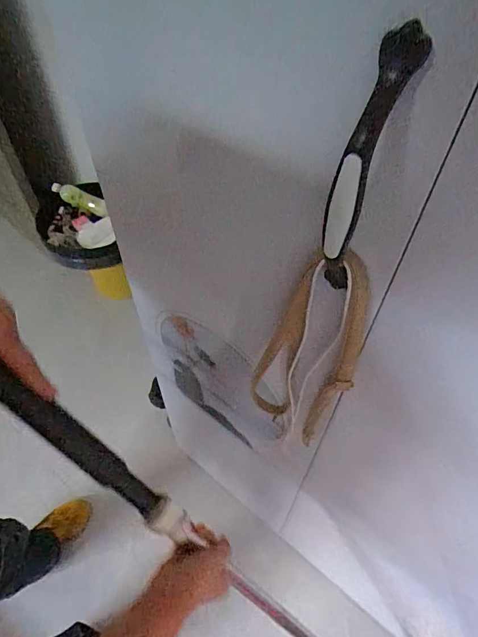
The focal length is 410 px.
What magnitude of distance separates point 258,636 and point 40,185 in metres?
1.612

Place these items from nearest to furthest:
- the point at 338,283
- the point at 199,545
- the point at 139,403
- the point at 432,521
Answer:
the point at 338,283 → the point at 199,545 → the point at 432,521 → the point at 139,403

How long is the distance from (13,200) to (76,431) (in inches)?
63.95

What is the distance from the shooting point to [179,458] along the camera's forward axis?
50.45 inches

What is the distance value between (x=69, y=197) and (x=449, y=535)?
1.450 meters

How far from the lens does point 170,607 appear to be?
1.492 ft

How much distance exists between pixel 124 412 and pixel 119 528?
0.344 m

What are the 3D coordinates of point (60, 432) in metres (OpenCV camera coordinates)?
(-0.169, 0.108, 0.391)

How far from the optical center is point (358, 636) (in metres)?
1.016

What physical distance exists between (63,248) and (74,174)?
25.4 cm

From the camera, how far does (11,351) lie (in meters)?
0.353

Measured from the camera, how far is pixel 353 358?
380 mm

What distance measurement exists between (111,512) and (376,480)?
0.903 metres

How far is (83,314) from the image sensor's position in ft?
5.277

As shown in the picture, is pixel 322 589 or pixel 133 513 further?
pixel 133 513

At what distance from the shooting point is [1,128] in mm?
1483

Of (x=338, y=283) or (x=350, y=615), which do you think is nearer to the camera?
(x=338, y=283)

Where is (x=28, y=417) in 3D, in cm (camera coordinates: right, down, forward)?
(-19.3, 9.1, 37.9)

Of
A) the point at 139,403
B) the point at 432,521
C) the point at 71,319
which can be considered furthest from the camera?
the point at 71,319

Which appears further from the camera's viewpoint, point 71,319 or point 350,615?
point 71,319

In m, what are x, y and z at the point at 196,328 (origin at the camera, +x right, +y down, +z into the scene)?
(-0.064, 0.015, 0.622)

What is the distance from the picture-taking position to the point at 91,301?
160.4 cm

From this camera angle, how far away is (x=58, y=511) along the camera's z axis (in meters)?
1.158
